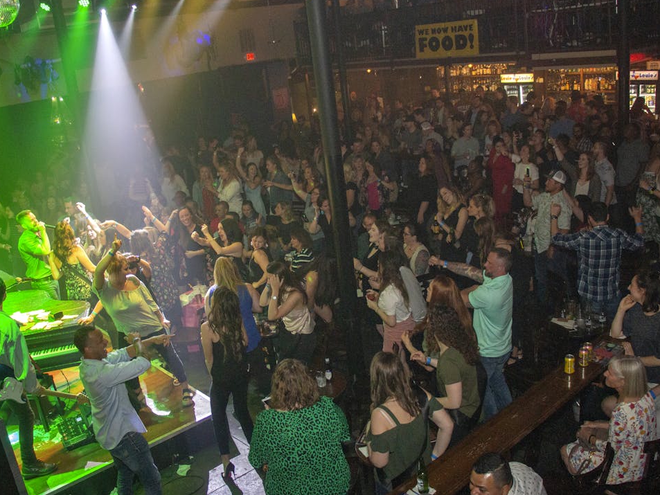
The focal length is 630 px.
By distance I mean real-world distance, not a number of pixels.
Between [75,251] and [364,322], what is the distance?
3.23 metres

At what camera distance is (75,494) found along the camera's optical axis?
4.60 meters

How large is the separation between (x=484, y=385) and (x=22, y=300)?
198 inches

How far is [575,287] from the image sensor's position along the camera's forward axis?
6.28 metres

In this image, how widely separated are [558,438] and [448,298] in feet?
4.91

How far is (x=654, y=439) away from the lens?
142 inches

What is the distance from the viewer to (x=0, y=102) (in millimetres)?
12554

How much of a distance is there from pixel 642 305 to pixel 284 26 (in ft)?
50.4

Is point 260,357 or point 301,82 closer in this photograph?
point 260,357

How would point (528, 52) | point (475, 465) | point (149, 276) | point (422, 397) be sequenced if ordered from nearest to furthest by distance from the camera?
point (475, 465), point (422, 397), point (149, 276), point (528, 52)

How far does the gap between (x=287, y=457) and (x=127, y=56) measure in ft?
43.4

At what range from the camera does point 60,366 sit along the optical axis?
5446 mm

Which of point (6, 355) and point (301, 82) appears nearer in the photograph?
point (6, 355)

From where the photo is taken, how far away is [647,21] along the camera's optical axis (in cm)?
1005

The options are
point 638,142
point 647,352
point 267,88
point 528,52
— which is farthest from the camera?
point 267,88

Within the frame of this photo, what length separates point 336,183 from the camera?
517 cm

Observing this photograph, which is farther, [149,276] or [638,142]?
[638,142]

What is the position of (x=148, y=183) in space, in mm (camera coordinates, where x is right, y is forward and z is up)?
(-2848, 9834, 999)

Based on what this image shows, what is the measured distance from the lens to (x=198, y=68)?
15931 millimetres

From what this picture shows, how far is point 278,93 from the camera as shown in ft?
57.2

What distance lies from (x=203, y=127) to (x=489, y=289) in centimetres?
1291

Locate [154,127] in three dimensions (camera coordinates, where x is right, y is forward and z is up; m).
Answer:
(-4.34, 15.55, 2.98)

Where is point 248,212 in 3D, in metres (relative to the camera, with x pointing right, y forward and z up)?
(-1.01, 7.80, 0.43)
